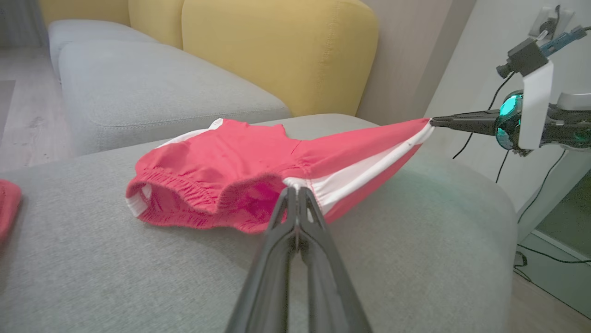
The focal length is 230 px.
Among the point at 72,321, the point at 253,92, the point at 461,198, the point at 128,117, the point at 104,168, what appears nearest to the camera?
the point at 72,321

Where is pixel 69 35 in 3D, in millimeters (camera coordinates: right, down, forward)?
(-1224, -762, 1137)

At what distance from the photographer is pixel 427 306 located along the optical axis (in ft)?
0.65

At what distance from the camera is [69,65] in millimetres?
732

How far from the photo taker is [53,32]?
1.30m

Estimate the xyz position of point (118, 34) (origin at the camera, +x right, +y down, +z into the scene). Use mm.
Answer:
(-1061, -852, 1295)

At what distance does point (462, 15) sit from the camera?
0.77 m

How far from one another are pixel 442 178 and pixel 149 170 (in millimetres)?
455

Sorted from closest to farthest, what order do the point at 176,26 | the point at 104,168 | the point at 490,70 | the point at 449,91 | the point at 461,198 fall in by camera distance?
the point at 104,168 → the point at 461,198 → the point at 490,70 → the point at 449,91 → the point at 176,26

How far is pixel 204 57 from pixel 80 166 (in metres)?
1.12

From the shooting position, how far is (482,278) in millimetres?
243

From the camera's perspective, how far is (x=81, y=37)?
111.0 centimetres

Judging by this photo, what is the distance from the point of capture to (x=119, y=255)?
0.567ft

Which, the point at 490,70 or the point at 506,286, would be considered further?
the point at 490,70

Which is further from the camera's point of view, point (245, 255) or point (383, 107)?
point (383, 107)

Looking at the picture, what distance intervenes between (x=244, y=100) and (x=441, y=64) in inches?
30.42

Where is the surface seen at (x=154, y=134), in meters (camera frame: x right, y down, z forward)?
(-0.308, -0.092, 0.489)

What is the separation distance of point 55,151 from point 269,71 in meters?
0.91

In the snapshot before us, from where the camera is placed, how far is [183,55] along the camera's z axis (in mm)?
1039

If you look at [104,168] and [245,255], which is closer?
[245,255]

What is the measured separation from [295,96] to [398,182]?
54.6cm

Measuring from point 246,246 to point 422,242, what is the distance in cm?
19.9

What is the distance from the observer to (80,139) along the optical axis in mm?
463
